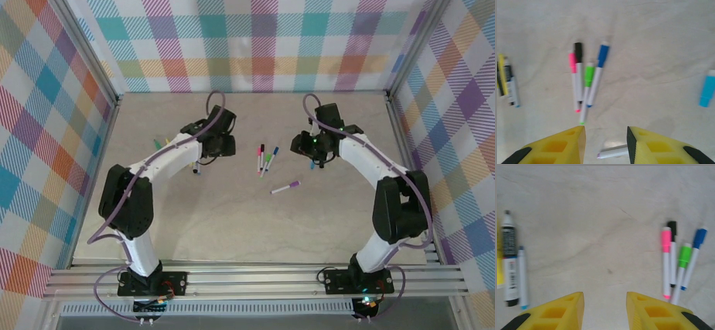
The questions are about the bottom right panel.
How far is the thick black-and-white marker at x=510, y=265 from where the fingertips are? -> 6.1 inches in a straight line.
